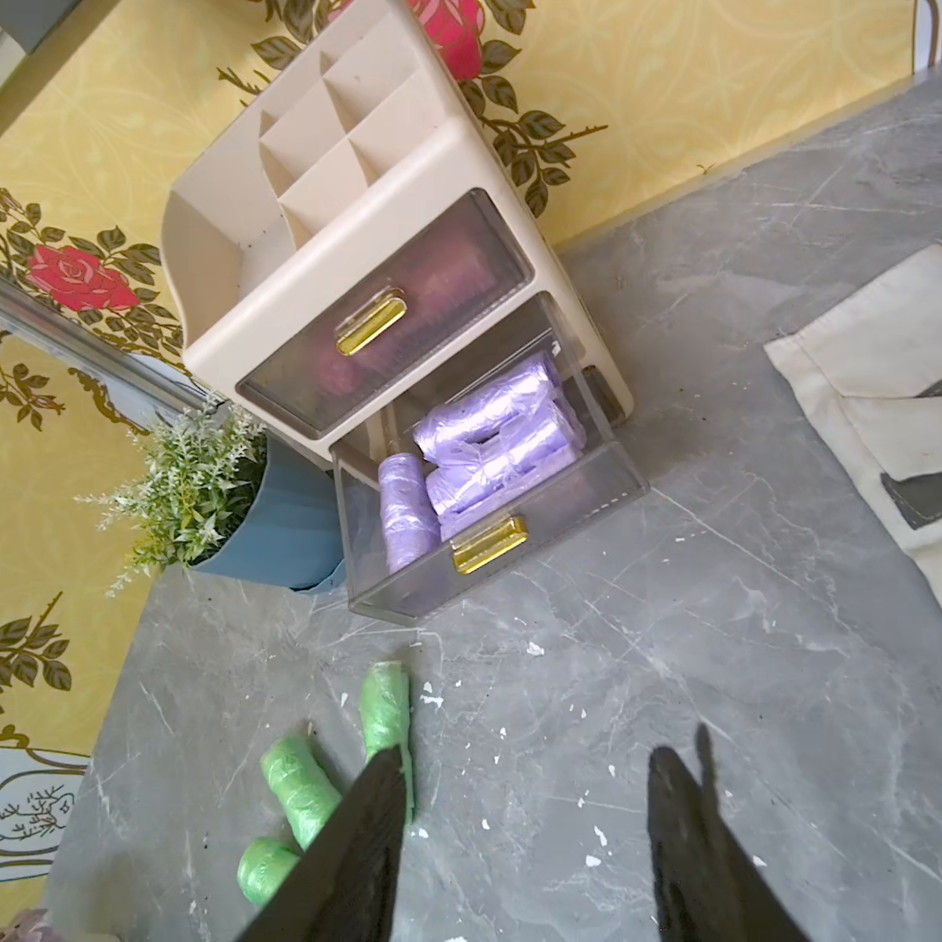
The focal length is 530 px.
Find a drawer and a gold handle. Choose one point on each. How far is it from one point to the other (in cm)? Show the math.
Drawer: at (461, 266), depth ≈ 30.4 cm
Gold handle: at (382, 312), depth ≈ 30.7 cm
Offset in the image plane ≈ 5.1 cm
Depth offset = 30.7 - 30.4 = 0.3 cm
Total distance = sqrt(offset in the image plane^2 + depth offset^2) = sqrt(5.1^2 + 0.3^2) = 5.1 cm
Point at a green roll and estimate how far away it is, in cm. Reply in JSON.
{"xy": [299, 783], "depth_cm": 42.4}
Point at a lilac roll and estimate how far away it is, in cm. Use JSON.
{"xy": [409, 521], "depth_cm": 35.6}
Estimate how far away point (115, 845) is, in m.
0.551
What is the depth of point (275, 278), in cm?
28.7
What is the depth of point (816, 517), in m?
0.341
